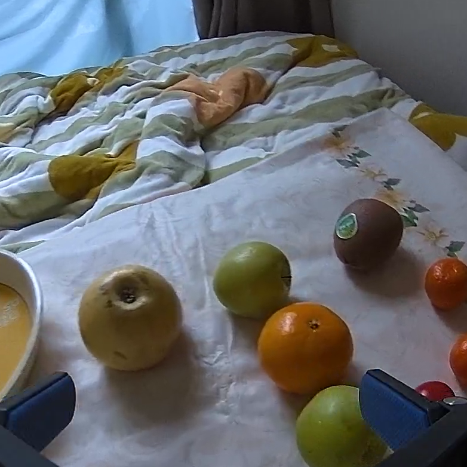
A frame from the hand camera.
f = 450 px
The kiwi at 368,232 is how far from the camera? I'd estimate 31.0 centimeters.
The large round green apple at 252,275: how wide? 5.1 centimeters, roughly.
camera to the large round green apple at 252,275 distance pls The large round green apple at 252,275 sits about 28.9 centimeters away.
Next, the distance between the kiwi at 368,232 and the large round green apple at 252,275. They're about 9.4 centimeters apart.
